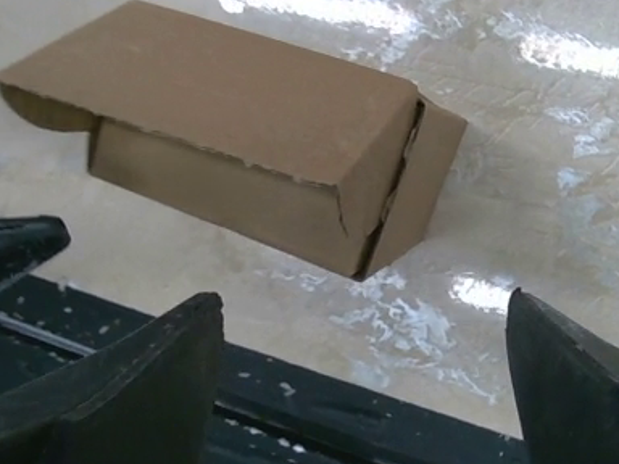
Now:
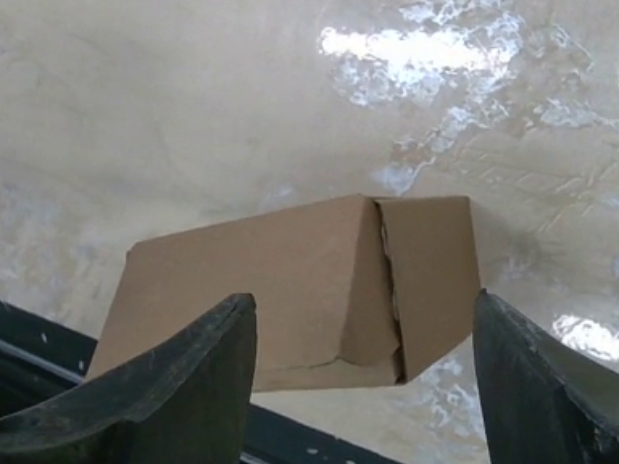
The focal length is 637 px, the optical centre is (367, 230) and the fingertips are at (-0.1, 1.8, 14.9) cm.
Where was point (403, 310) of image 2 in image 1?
[391, 212]
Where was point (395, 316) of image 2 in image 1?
[383, 215]
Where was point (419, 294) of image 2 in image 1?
[404, 202]
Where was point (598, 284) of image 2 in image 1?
[543, 196]
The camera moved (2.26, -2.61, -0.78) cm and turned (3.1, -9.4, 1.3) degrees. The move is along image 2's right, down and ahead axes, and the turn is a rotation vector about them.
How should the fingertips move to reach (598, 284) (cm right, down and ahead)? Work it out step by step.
In image 1: (543, 196)
Lens distortion: small
With the camera's turn undone = (543, 196) rotated by (-3.1, 9.4, -1.3) degrees = (661, 224)
Shift in x = 661 - 598 = 63 px
Pixels from centre = 661 - 367 = 294 px
Depth = (focal length * move right - pixels from centre * move ahead) / shift = (637 * 2.26 - 294 * (-0.78)) / 63 = (1439.62 - (-229.32)) / 63 = 1668.94 / 63 = 26.5 cm
Right of the camera = (x - centre x) * depth / focal length = (598 - 367) * 26.5 / 637 = 9.6 cm
Down from the camera = (y - centre y) * depth / focal length = (284 - 230) * 26.5 / 637 = 2.2 cm
From the fingertips = (right, down, depth) - fingertips = (9.6, 2.2, 26.5) - (-0.1, 1.8, 14.9) = (9.7, 0.4, 11.6) cm
Is that point where the fingertips would close? no
